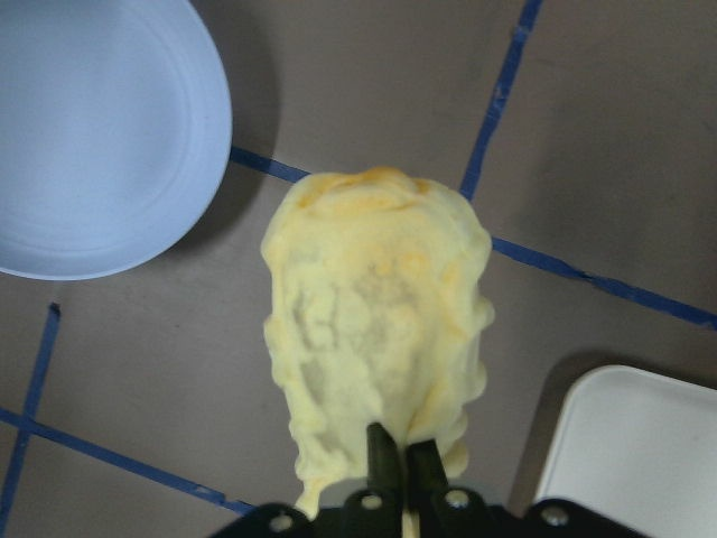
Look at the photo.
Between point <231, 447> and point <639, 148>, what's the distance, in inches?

13.4 in

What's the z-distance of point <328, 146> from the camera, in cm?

34.5 cm

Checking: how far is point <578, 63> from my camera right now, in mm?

327 mm

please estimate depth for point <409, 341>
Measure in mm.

141 mm

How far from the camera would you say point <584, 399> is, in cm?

34.6 cm

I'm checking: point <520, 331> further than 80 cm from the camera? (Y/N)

N

